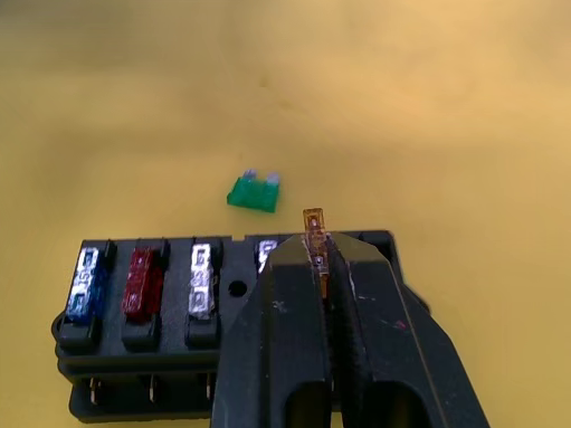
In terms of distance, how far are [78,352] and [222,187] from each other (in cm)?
8.3

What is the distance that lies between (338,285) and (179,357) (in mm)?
52

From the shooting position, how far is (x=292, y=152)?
0.185 m

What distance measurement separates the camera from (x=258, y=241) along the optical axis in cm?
12.6

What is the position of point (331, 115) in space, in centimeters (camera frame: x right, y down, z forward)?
(2.1, -4.5, 20.0)

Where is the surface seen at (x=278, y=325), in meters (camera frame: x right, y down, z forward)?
(-0.001, 0.017, 0.065)

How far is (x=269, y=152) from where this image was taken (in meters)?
0.184

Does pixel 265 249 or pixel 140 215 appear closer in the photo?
pixel 265 249

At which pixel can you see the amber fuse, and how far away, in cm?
[313, 231], 10.5 cm

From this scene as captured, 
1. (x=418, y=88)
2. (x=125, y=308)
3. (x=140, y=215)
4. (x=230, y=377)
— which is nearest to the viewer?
(x=230, y=377)

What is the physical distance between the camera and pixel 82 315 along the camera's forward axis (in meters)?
0.108

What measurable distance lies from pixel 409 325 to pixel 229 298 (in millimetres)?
59

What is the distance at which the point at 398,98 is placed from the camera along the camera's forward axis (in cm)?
21.0

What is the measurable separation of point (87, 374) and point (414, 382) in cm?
8.7

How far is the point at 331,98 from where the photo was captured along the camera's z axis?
0.207m

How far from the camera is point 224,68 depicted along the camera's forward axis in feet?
0.709

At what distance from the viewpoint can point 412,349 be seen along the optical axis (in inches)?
2.49

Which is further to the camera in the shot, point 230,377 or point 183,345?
point 183,345
